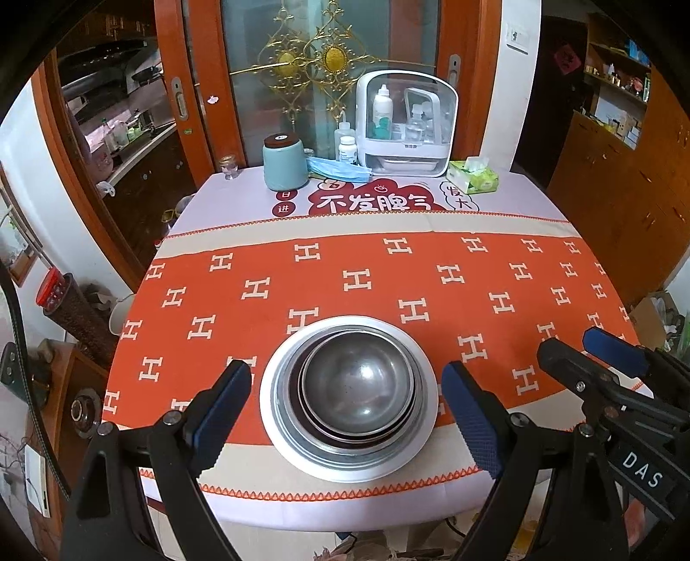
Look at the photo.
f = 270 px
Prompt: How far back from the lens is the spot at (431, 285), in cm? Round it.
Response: It's roughly 44 centimeters from the lens.

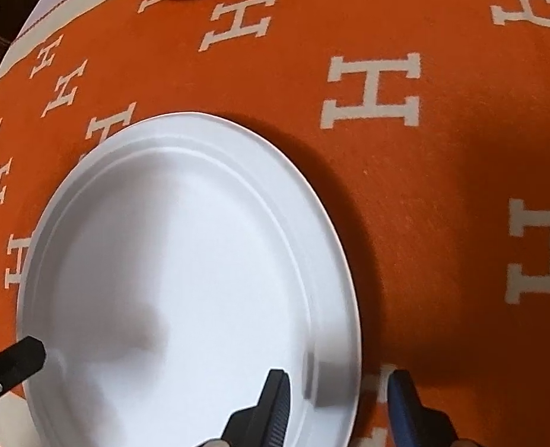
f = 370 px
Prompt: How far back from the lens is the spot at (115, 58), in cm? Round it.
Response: It's roughly 25 centimeters from the lens.

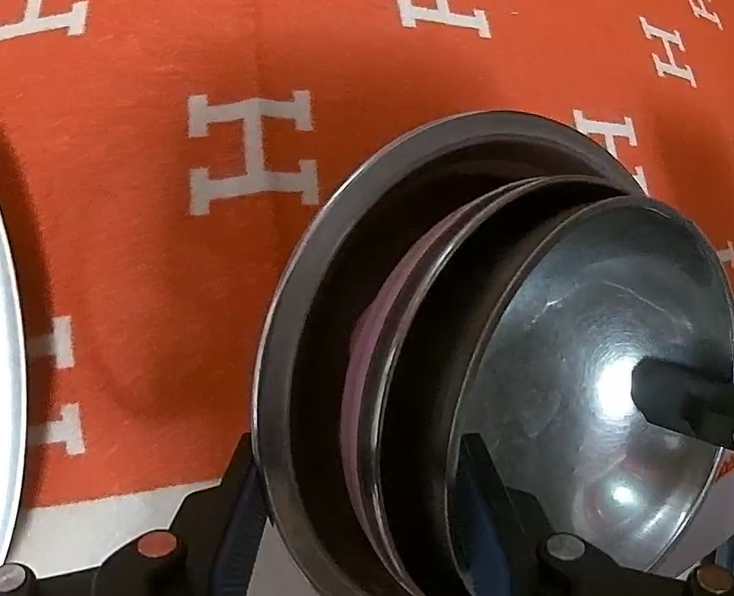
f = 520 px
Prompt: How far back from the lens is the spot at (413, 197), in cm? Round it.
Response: It's roughly 12 centimeters from the lens.

